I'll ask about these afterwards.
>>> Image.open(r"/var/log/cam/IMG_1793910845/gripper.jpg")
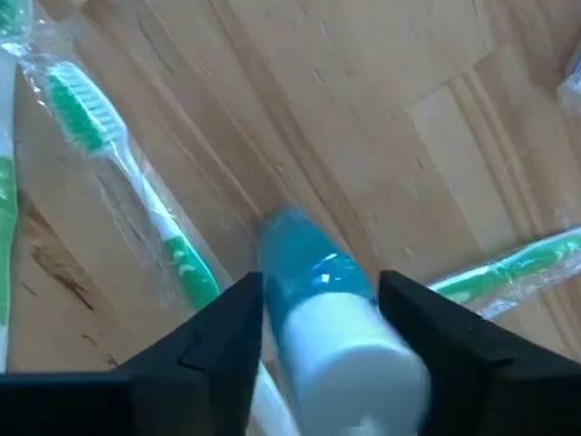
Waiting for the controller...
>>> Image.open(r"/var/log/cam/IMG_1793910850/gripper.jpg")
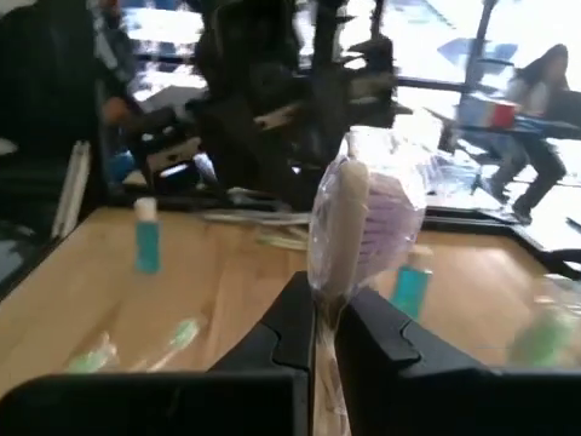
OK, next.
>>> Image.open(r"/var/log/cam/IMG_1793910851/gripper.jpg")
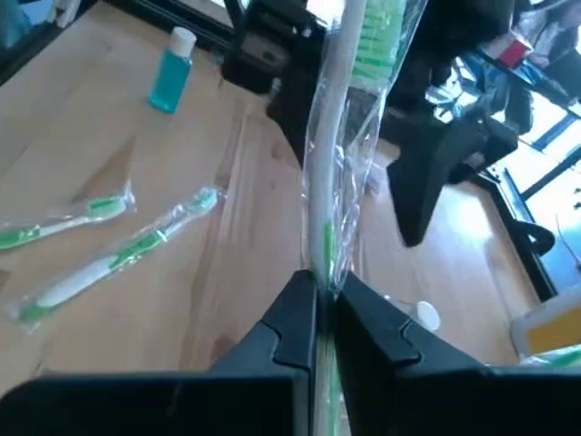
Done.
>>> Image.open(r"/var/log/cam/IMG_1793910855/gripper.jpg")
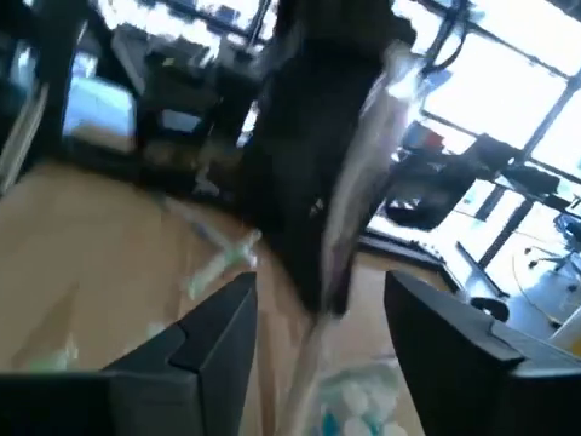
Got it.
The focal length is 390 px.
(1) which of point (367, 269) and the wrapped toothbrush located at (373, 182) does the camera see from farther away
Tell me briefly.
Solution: Point (367, 269) is further away.
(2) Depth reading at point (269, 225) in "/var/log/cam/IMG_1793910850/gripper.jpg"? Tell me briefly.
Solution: About 63.8 centimetres.
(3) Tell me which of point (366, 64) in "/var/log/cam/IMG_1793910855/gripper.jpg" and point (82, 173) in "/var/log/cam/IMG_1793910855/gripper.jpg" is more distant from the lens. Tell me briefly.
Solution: Point (82, 173) in "/var/log/cam/IMG_1793910855/gripper.jpg" is farther.
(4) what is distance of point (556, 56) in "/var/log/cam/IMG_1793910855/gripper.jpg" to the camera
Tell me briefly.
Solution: Somewhere near 350.7 centimetres.
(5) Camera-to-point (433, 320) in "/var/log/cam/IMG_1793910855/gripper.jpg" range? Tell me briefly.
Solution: Estimated at 7.7 centimetres.
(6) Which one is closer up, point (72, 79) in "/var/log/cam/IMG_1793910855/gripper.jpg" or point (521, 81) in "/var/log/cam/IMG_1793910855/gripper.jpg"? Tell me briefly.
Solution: The closer one is point (72, 79) in "/var/log/cam/IMG_1793910855/gripper.jpg".
